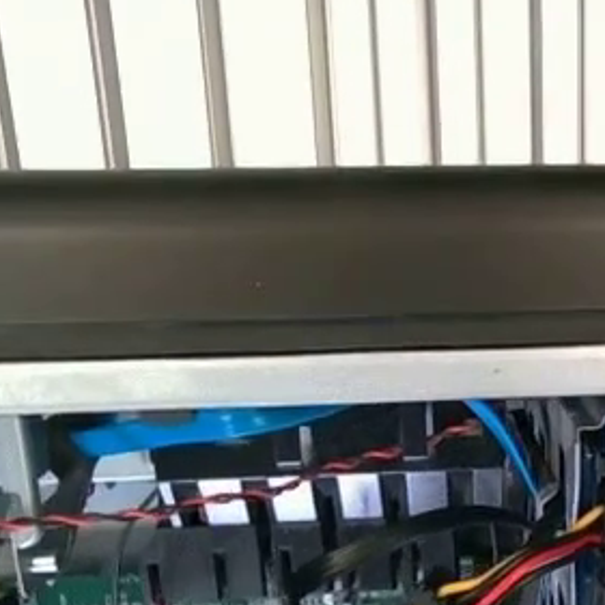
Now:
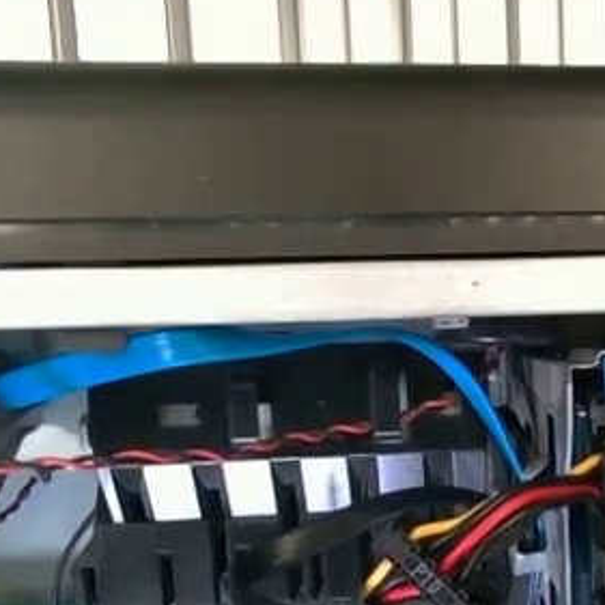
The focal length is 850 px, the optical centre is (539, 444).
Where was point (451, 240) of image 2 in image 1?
[475, 332]
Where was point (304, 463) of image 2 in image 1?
[341, 479]
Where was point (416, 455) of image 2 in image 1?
[441, 472]
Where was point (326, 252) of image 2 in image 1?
[366, 345]
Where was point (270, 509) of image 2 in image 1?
[310, 515]
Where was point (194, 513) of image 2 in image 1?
[244, 519]
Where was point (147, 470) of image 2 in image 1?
[202, 484]
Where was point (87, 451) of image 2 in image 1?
[148, 466]
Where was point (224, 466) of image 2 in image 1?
[270, 480]
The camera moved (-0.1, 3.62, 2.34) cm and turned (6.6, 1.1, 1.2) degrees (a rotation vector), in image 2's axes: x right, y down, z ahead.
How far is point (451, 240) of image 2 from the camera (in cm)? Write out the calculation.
Match in image 1: (475, 332)
Lens distortion: small
Without the rotation = (475, 332) rotated by (-6.6, -1.1, -1.2) degrees = (458, 432)
Parallax in y = 432 - 240 = 192 px
Pixels from centre = 432 - 444 = -12 px
Depth = (focal length * move down - pixels from centre * move ahead) / parallax = (850 * 3.62 - (-12) * 2.34) / 192 = (3077 - (-28.08)) / 192 = 3105.08 / 192 = 16.2 cm
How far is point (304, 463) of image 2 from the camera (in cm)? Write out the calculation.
Match in image 1: (341, 479)
Lens distortion: small
Without the rotation = (341, 479) rotated by (-6.6, -1.1, -1.2) degrees = (323, 583)
Parallax in y = 583 - 463 = 120 px
Pixels from centre = 583 - 444 = 139 px
Depth = (focal length * move down - pixels from centre * move ahead) / parallax = (850 * 3.62 - 139 * 2.34) / 120 = (3077 - 325.26) / 120 = 2751.74 / 120 = 22.9 cm
